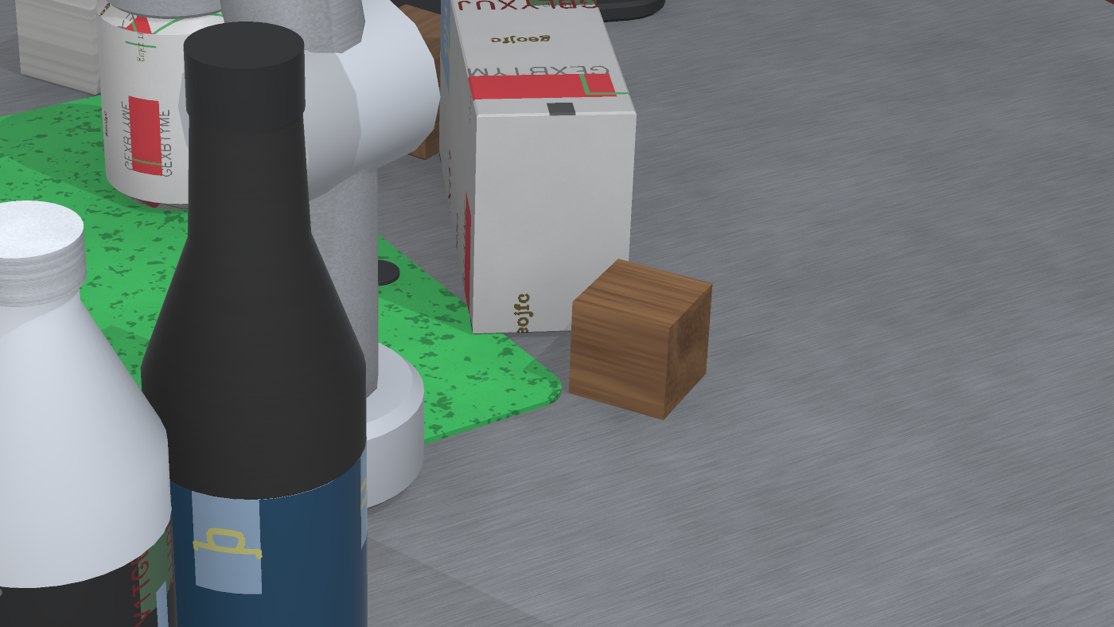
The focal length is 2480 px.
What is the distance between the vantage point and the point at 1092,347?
969 mm

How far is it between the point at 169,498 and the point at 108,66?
1.387ft

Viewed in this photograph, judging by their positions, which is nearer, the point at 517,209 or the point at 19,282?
the point at 19,282

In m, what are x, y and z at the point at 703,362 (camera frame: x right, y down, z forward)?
(0.055, 0.018, 0.936)

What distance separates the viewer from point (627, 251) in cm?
94.7

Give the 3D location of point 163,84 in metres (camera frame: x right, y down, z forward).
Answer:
(-0.160, -0.093, 1.006)

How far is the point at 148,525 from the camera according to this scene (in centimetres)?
61.5

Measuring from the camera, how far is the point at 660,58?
1.204 m

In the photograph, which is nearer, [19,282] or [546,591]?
[19,282]

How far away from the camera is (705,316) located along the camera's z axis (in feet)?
3.033

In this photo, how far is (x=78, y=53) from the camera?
3.729 ft

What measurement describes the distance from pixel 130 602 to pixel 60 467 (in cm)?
4.5

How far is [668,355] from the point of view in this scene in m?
0.899

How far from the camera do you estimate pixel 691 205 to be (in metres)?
1.066

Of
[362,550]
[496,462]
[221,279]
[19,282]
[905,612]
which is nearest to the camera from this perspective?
[19,282]

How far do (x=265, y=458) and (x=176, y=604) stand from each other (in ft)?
0.149

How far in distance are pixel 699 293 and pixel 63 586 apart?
1.194 feet
